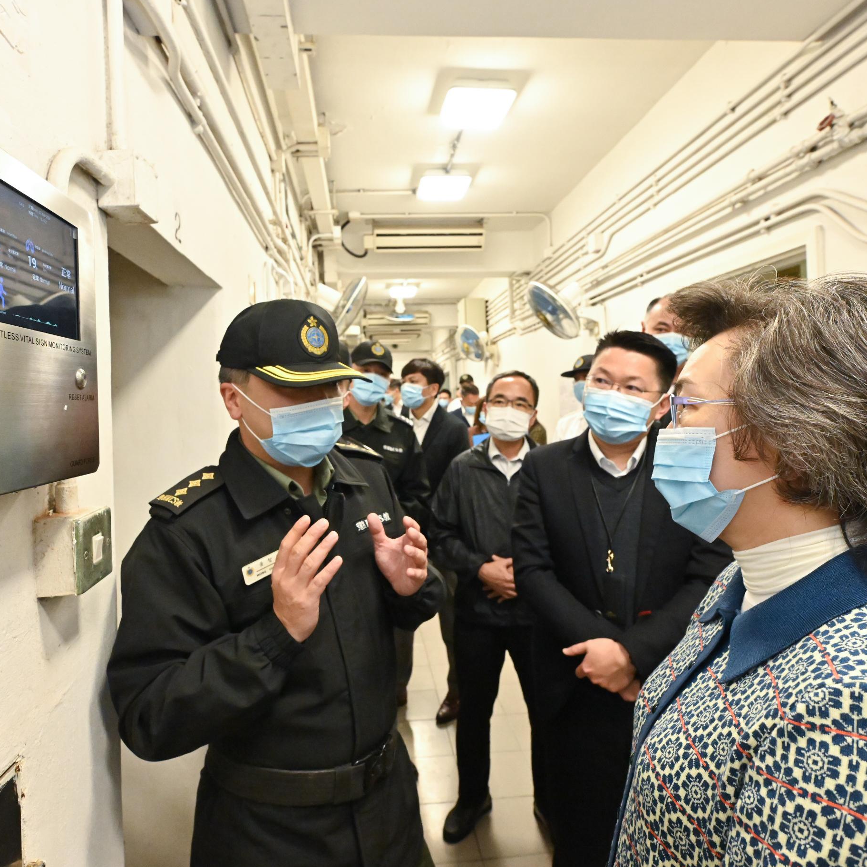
distance from camera to the black uniform cap near (286, 345)?
[a] 0.242 meters [b] 1.097 meters [c] 0.515 meters [d] 0.114 meters
[b] 1.097 meters
